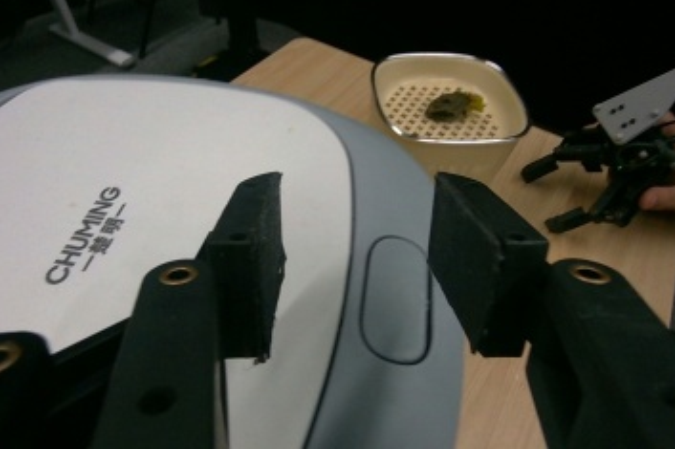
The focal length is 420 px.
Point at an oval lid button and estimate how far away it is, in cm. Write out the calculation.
Position in the image: (394, 299)
Edge pixels: (362, 299), (431, 299)
Span in pixels = 431 − 362 = 69 px
Physical span ≈ 2.1 cm
Distance = focal length × physical span ÷ span in pixels = 420 × 2.1 ÷ 69 = 12.8 cm
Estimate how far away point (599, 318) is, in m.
0.061
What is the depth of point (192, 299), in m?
0.067
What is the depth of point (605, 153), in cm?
44.4
